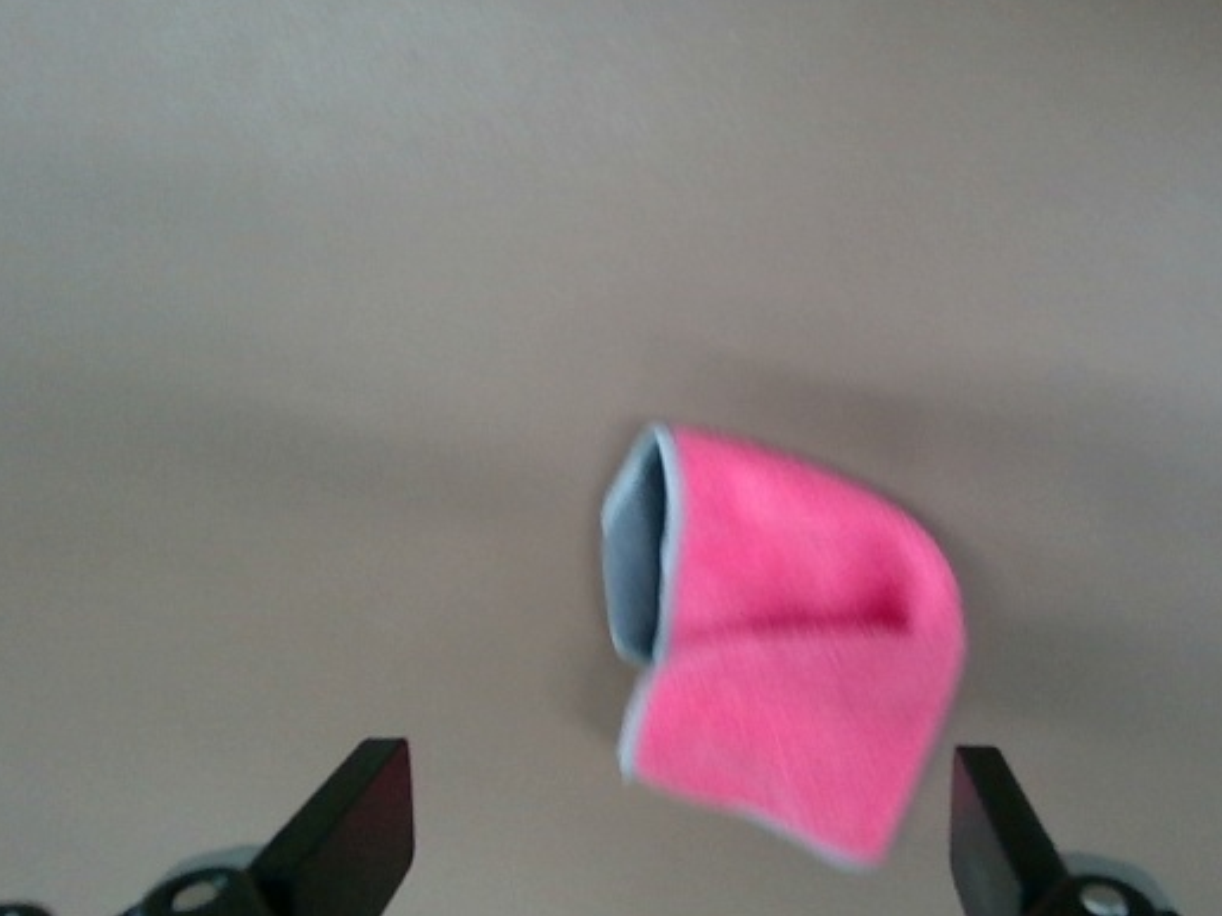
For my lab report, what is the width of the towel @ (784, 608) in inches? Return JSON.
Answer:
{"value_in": 5.6}
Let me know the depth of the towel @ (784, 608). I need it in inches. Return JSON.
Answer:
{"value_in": 13.4}
